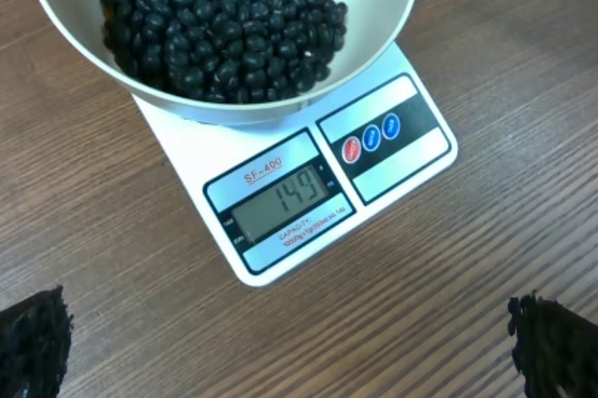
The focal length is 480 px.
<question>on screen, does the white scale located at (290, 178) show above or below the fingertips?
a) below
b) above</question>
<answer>b</answer>
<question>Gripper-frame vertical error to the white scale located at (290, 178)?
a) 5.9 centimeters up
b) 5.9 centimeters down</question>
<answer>b</answer>
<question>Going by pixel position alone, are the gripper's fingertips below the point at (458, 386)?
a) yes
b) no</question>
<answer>b</answer>
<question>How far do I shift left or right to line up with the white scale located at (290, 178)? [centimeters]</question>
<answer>0.7 centimeters left</answer>
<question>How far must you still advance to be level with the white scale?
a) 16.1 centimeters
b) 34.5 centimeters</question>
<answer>a</answer>
